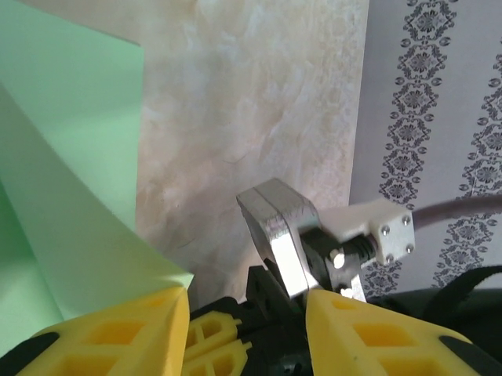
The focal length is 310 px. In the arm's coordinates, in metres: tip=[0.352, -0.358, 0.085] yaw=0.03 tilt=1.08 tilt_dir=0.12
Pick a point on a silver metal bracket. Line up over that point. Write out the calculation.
Silver metal bracket: pixel (278, 235)
Spot straight below the gripper: (101, 246)
Error right in the picture: about 0.025 m
Error up in the picture: about 0.010 m
Picture right, in the arm's axes = (cos(yaw), sin(yaw)) = (cos(0.03), sin(0.03)) = (1.000, 0.030)
Picture up, in the arm's axes = (-sin(yaw), cos(yaw)) = (-0.030, 1.000)
Move = error right * picture right + error up * picture up = 0.025 * (1.000, 0.030) + 0.010 * (-0.030, 1.000) = (0.025, 0.011) m
Goal = tip + move = (0.352, -0.358) + (0.025, 0.011) = (0.377, -0.347) m
Distance to move = sqrt(0.025^2 + 0.011^2) = 0.027 m
Already lined up (within 0.02 m)? 0.027 >= 0.02, so no
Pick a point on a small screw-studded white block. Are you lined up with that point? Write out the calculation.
Small screw-studded white block: pixel (376, 230)
Spot straight below the gripper: (101, 246)
Error right in the picture: about 0.041 m
Error up in the picture: about 0.013 m
Picture right, in the arm's axes = (cos(yaw), sin(yaw)) = (cos(0.03), sin(0.03)) = (1.000, 0.030)
Picture up, in the arm's axes = (-sin(yaw), cos(yaw)) = (-0.030, 1.000)
Move = error right * picture right + error up * picture up = 0.041 * (1.000, 0.030) + 0.013 * (-0.030, 1.000) = (0.041, 0.014) m
Goal = tip + move = (0.352, -0.358) + (0.041, 0.014) = (0.393, -0.344) m
Distance to move = sqrt(0.041^2 + 0.014^2) = 0.043 m
Lined up (within 0.02 m)? 0.043 >= 0.02, so no
